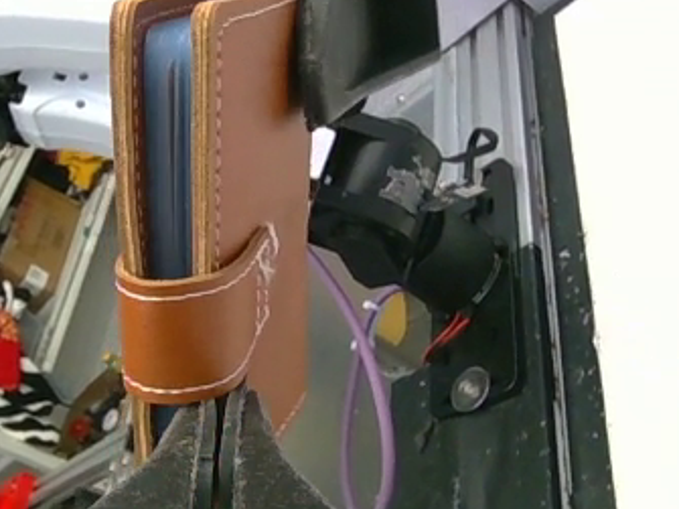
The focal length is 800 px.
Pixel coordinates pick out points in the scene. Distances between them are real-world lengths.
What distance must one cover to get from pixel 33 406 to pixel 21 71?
1920 millimetres

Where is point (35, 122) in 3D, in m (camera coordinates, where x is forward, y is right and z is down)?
(0.475, -0.186, -0.081)

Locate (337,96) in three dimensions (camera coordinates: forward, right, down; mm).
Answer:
(168, -1, -33)

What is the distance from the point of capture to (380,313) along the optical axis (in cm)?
62.6

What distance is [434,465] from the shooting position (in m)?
0.50

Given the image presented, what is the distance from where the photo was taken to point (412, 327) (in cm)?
58.8

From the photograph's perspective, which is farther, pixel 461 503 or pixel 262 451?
pixel 461 503

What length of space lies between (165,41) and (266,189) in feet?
0.12

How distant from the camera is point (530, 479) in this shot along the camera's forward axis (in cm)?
44.0

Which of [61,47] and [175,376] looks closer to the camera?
[175,376]

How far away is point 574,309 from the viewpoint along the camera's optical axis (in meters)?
0.48

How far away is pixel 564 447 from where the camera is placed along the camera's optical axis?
1.433ft

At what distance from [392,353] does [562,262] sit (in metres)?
0.14

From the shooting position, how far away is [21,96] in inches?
18.29

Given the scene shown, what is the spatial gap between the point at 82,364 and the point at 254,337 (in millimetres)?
2449

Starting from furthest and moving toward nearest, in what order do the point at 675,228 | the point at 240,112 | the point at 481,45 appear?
1. the point at 481,45
2. the point at 675,228
3. the point at 240,112

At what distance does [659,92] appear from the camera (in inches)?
20.38

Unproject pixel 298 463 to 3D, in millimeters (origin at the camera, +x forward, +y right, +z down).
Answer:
(612, -32, 163)

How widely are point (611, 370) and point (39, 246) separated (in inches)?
88.79

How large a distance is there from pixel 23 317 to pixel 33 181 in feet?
1.52

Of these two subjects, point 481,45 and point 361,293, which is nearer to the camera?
point 361,293

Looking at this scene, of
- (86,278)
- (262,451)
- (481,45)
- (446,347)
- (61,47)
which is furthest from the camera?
(86,278)

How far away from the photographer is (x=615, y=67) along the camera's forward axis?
1.857 ft
